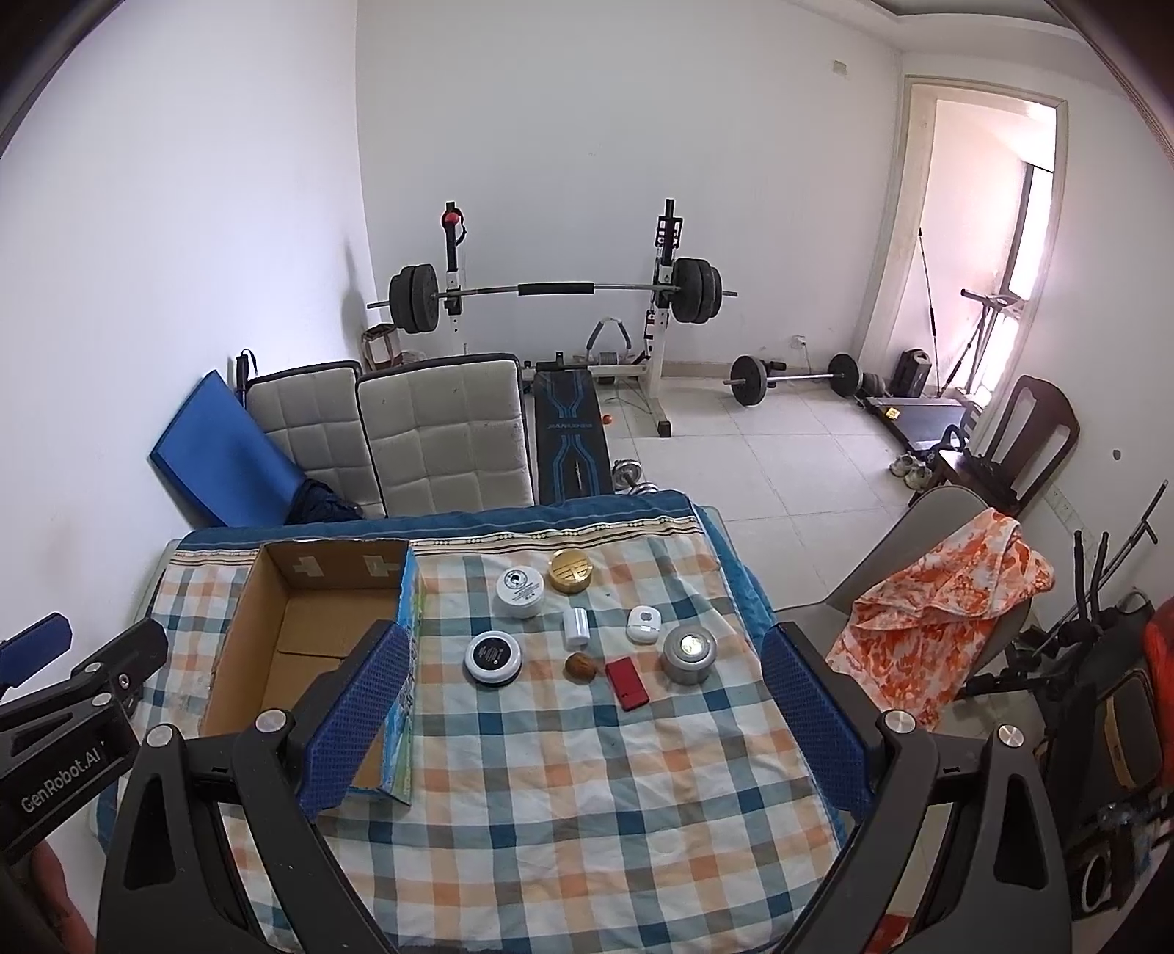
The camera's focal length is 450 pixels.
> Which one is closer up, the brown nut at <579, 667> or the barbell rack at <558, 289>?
brown nut
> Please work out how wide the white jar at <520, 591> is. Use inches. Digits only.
2.8
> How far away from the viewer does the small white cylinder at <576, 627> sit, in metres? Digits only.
0.606
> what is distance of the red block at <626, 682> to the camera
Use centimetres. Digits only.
56.1
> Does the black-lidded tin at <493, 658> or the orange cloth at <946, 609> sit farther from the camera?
orange cloth
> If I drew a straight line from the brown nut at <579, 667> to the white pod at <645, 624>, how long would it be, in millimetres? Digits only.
117
